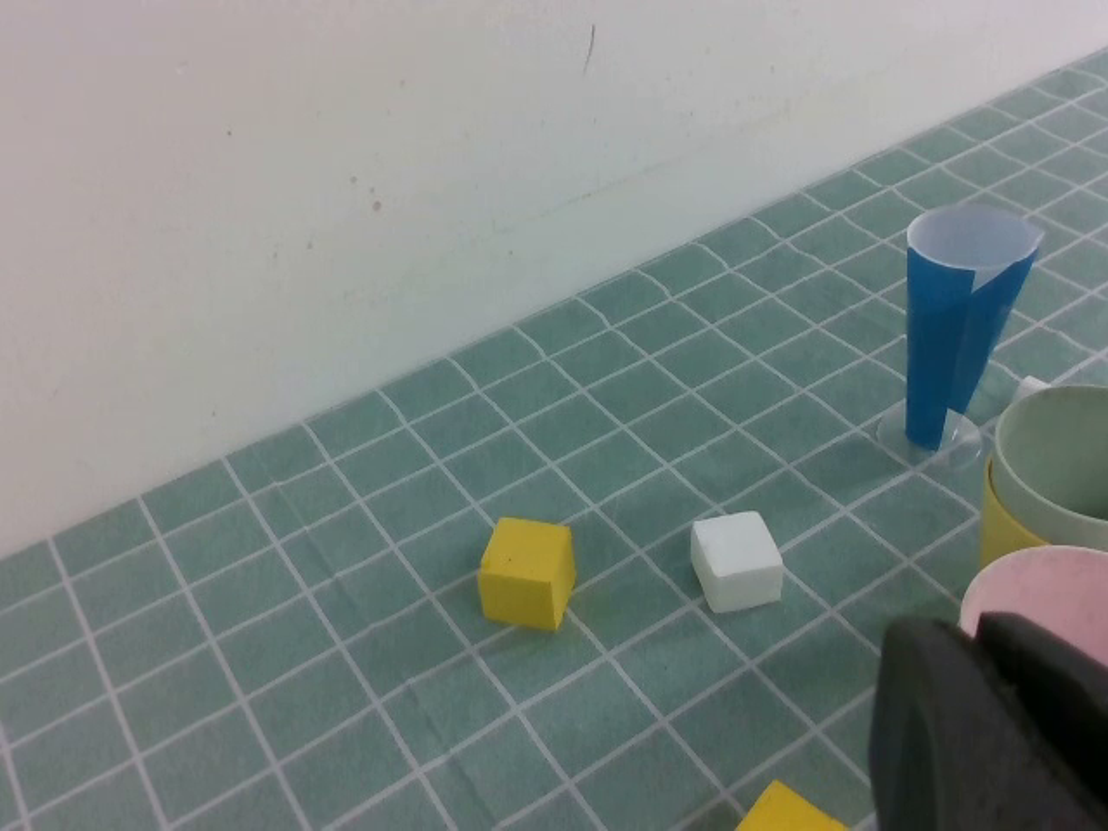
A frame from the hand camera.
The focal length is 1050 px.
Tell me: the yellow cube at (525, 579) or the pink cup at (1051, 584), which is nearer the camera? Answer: pink cup
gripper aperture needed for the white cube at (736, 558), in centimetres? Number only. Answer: 4
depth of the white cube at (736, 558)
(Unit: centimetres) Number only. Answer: 48
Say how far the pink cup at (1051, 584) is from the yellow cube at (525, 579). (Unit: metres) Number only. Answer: 0.21
